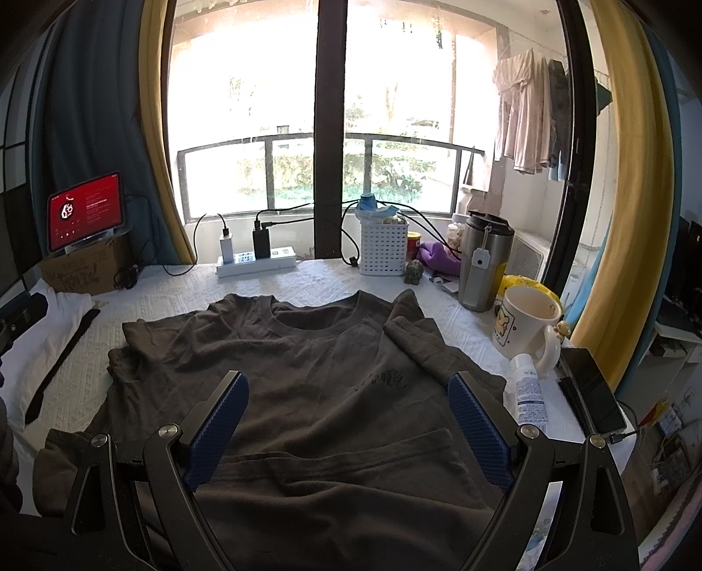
Give me the range from the camera to the steel tumbler at (482, 259). In inches, please. 15
Please report the distance between the lens and the spot at (528, 391). In inches, please. 10
How far back from the lens is the white mug at (526, 325)? In inches, please. 12
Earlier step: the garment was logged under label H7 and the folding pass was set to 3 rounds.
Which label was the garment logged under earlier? Label H7.
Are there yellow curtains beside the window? Yes, there are yellow curtains beside the window.
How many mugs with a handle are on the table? There is one mug on the table.
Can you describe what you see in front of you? A dark long-sleeved top is spread out on a table with a white cover by a bright window, with a mug, a steel tumbler, a white basket and a power strip around it.
